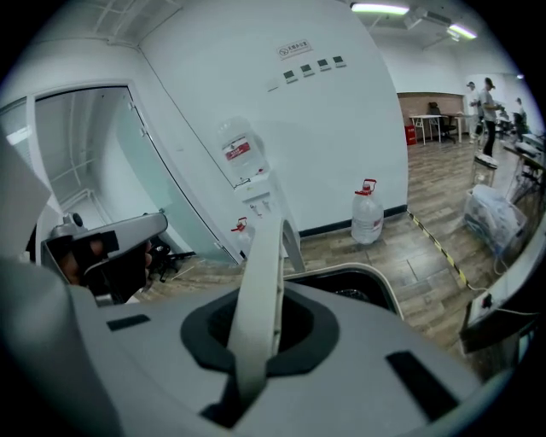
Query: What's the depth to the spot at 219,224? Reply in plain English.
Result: It's 50.9 inches away.
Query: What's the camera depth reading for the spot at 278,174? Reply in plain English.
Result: Roughly 41.5 inches from the viewpoint.
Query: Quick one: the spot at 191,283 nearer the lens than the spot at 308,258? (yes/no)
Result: No
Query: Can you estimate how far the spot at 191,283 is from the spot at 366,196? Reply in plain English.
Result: approx 86.7 inches
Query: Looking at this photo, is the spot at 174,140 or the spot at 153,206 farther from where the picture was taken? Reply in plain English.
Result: The spot at 153,206, I'd say.
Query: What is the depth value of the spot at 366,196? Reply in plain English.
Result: Roughly 31.8 inches.
